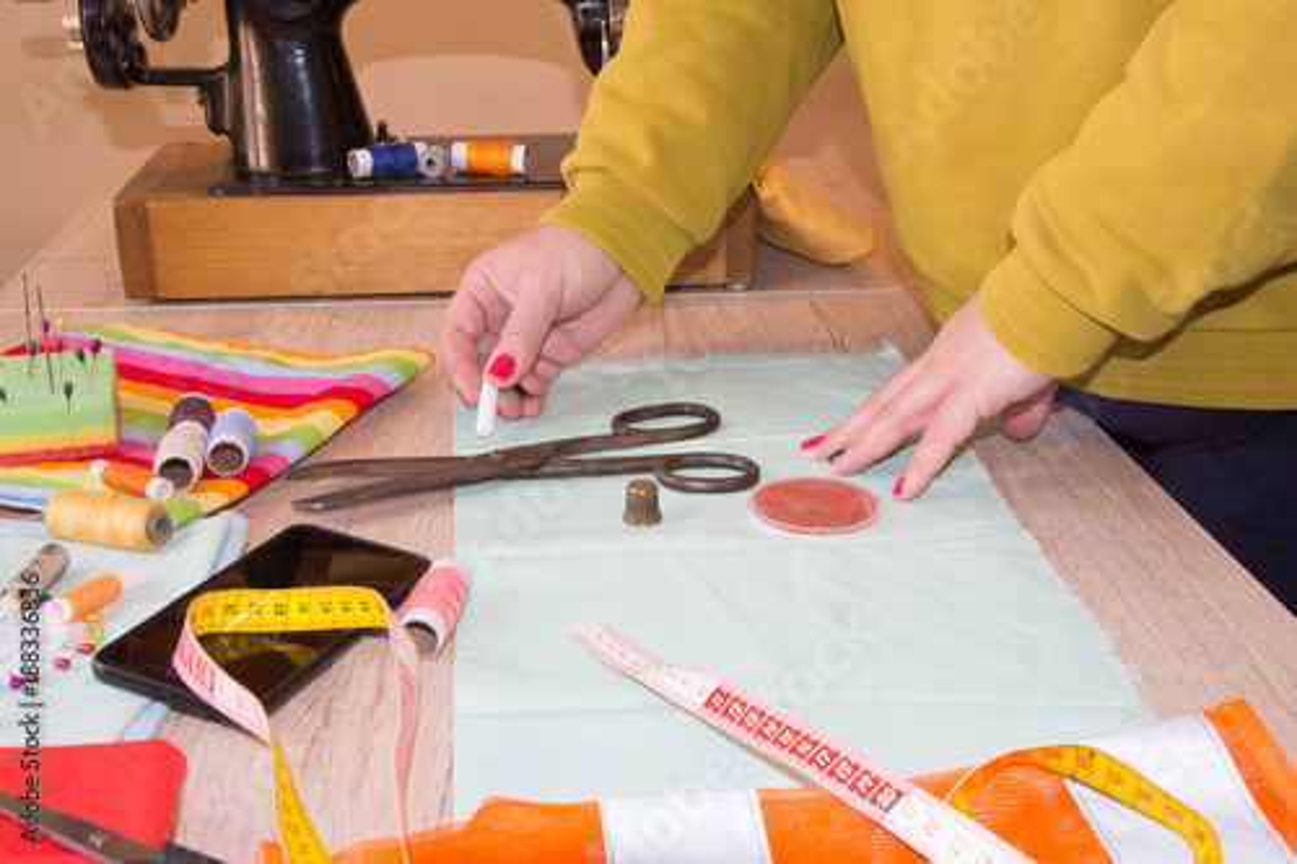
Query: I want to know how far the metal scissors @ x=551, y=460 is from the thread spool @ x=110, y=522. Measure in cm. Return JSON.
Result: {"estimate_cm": 23.3}
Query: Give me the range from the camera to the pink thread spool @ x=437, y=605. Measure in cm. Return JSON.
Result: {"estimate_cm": 89.2}
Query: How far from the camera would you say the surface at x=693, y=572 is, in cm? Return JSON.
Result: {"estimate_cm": 94.7}
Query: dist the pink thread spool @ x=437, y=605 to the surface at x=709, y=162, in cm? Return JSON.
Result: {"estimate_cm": 41.5}
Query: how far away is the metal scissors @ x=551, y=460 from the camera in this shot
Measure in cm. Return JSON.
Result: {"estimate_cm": 104.2}
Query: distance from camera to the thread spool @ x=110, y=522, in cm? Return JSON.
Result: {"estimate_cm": 95.1}
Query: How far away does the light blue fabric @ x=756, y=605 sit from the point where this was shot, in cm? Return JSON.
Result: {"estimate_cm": 91.7}
